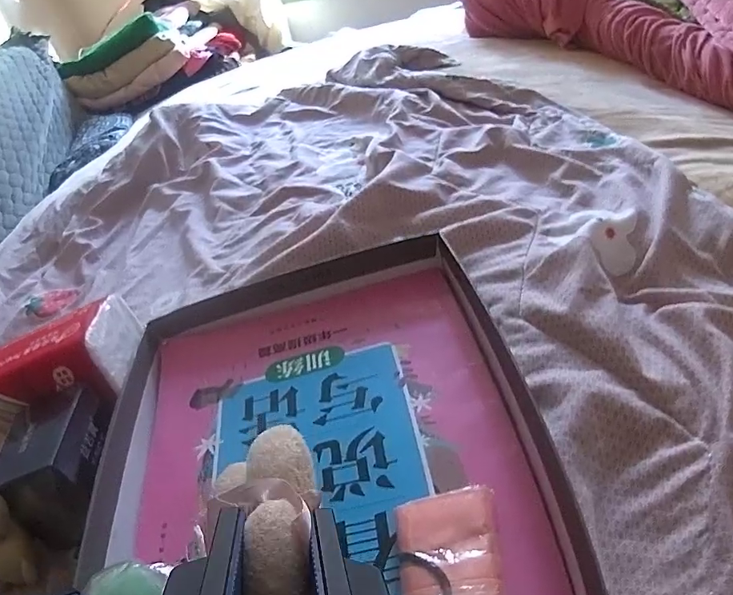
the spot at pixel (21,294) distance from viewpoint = 0.582 m
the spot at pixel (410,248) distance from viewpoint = 0.344 m
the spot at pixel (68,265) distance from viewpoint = 0.593 m
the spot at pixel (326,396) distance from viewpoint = 0.282 m
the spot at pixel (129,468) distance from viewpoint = 0.257 m
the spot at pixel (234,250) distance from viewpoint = 0.485 m
